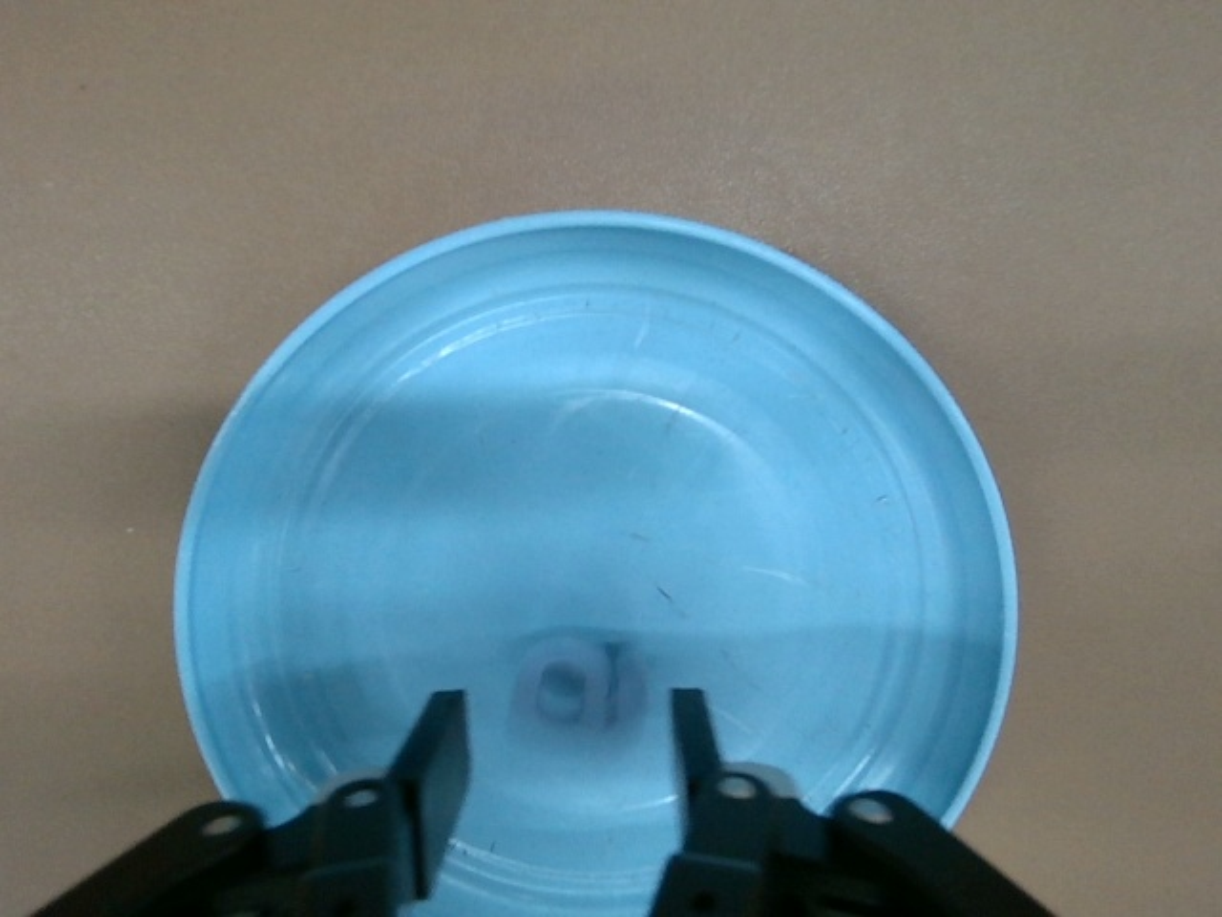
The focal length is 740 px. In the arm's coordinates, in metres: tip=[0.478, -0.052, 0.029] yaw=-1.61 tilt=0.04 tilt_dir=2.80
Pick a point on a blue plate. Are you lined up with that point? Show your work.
Blue plate: at (583, 463)
Where the gripper would land: (573, 677)
Offset right in the image: about 0.004 m
Offset up in the image: about 0.055 m
Image right, in the arm's axes = (cos(yaw), sin(yaw)) = (cos(-1.61), sin(-1.61)) = (-0.039, -0.999)
Image up, in the arm's axes = (-sin(yaw), cos(yaw)) = (0.999, -0.039)
Move = offset right * image right + offset up * image up = 0.004 * (-0.039, -0.999) + 0.055 * (0.999, -0.039) = (0.055, -0.006) m
New position = tip + move = (0.478, -0.052) + (0.055, -0.006) = (0.533, -0.058) m
Distance to move = sqrt(0.055^2 + (-0.006)^2) = 0.055 m
Lined up (within 0.02 m)? 0.055 >= 0.02, so no
